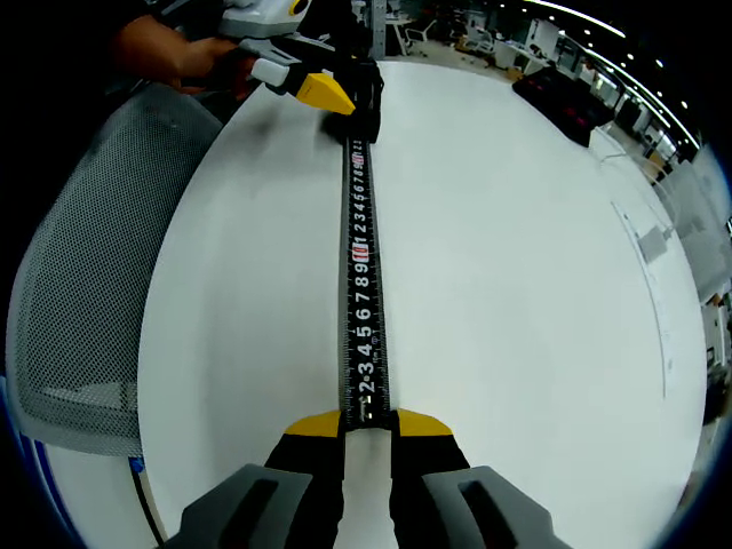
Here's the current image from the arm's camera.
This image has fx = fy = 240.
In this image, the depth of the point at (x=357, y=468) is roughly 11cm.
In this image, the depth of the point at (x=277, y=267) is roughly 16cm.
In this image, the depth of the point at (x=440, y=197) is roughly 18cm.
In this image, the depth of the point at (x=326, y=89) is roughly 14cm.
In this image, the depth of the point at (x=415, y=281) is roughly 15cm.
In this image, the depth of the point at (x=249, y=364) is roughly 14cm.
